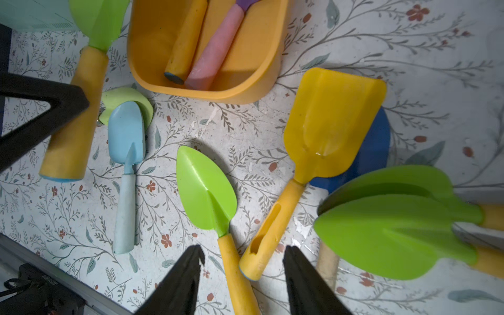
Prompt: Calculate the end-effector-frame translation, excluding approach, that aligns the gripper with the pink handle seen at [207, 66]. Tell me briefly.
Response: Move the gripper 0.042 metres left and 0.082 metres up.

Prompt: Fingertips to the yellow shovel seen at [338, 101]: how far? Answer in a sentence.
Response: The fingertips are 0.143 metres from the yellow shovel seen at [338, 101].

Prompt: tcp to the pink handle along the approach axis, how far
Tell me briefly.
Response: Roughly 0.153 metres ahead of the tips.

